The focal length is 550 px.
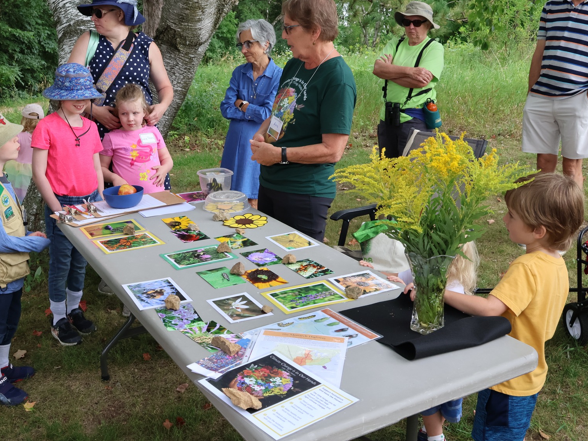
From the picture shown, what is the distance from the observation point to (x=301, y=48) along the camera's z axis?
8.66 ft

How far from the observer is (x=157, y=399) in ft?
9.87

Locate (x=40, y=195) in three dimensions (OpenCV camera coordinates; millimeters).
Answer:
(-2107, -203, 4444)

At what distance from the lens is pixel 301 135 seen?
9.02 feet

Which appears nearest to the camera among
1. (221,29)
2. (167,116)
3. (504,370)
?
(504,370)

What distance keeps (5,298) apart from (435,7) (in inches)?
336

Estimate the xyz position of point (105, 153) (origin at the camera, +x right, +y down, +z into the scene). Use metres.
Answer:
(-1.21, -0.43, 3.45)

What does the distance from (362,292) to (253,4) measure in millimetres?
27110

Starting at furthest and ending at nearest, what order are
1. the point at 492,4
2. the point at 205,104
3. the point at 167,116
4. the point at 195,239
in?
the point at 205,104, the point at 492,4, the point at 167,116, the point at 195,239

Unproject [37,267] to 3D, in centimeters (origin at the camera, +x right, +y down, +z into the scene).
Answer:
(-208, 38, 435)

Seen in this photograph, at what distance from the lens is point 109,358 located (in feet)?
11.0

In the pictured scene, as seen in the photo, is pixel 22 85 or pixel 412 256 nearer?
pixel 412 256

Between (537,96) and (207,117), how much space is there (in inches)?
229

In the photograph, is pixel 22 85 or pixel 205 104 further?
pixel 22 85

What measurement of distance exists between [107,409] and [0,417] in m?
0.54

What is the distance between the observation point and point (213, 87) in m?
10.2

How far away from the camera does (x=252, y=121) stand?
4.19m

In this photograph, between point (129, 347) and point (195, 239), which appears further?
point (129, 347)

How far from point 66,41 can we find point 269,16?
2564 centimetres

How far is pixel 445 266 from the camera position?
5.53 ft

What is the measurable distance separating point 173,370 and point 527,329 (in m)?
2.09

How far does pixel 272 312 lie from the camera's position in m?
1.90

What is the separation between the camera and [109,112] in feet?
11.1
